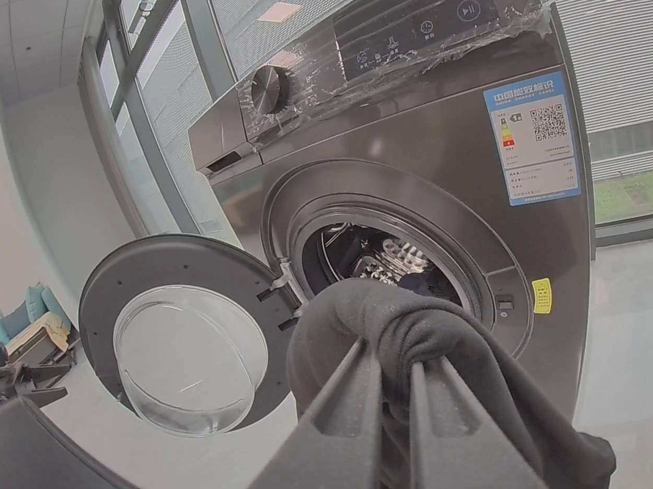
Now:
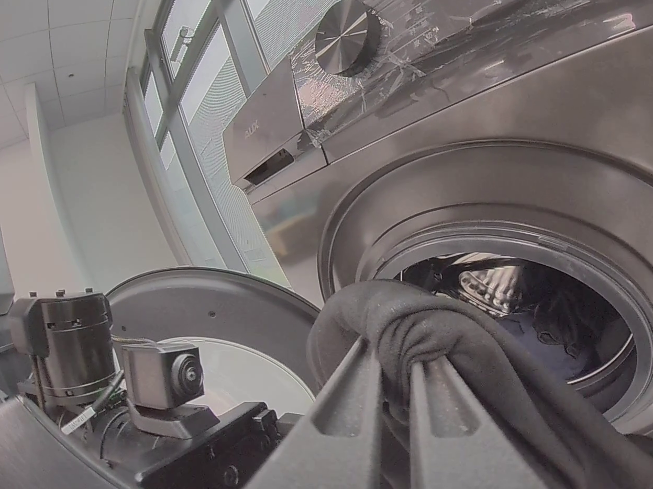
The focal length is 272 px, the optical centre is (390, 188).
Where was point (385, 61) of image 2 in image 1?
[291, 109]
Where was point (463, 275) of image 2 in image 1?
[385, 243]
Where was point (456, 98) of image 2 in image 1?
[329, 134]
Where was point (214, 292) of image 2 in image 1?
[187, 251]
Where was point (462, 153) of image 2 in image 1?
[336, 164]
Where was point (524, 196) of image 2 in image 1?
[371, 191]
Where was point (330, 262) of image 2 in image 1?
[269, 223]
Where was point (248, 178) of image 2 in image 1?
[209, 167]
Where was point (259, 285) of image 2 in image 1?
[220, 246]
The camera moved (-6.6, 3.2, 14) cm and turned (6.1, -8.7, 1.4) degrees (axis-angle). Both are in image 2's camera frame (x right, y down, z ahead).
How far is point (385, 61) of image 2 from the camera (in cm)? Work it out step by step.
Same point in image 1: (291, 109)
Lens distortion: too large to triangulate
Depth ≈ 17.9 cm
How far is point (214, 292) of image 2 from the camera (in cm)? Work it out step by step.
Same point in image 1: (187, 251)
Lens distortion: too large to triangulate
Depth ≈ 27.5 cm
